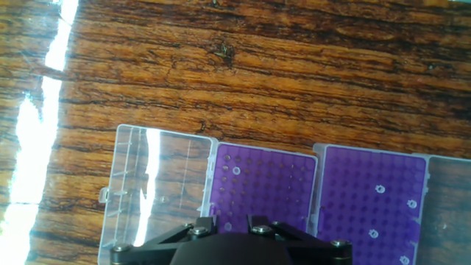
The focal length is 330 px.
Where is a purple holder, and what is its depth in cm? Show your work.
Position in the image: (263, 177)
Endpoints: (212, 186), (311, 199)
Size in pixels = √((311 − 212)² + (199 − 186)²) = 100 px
Physical size ≈ 8.0 cm
Distance from the camera = focal length × physical size ÷ size in pixels = 330 × 8.0 ÷ 100 = 26.4 cm
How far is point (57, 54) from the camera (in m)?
0.308
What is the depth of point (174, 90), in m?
0.308
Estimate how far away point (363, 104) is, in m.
0.308
